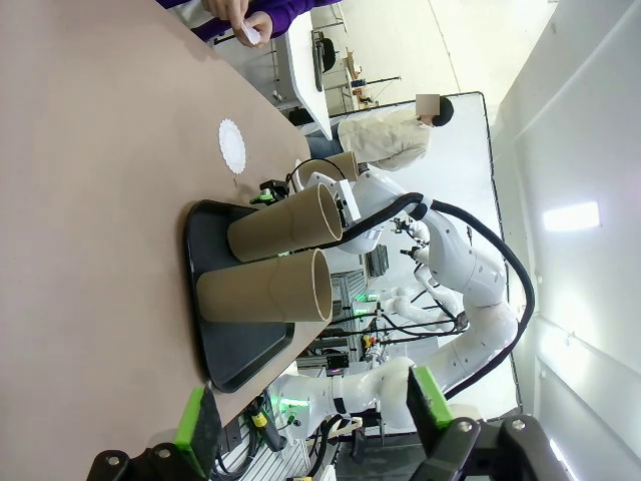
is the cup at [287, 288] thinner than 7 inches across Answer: yes
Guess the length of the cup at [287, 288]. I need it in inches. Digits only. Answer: 6.6
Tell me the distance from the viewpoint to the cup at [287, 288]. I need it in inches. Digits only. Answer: 15.1
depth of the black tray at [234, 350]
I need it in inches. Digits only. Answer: 20.0
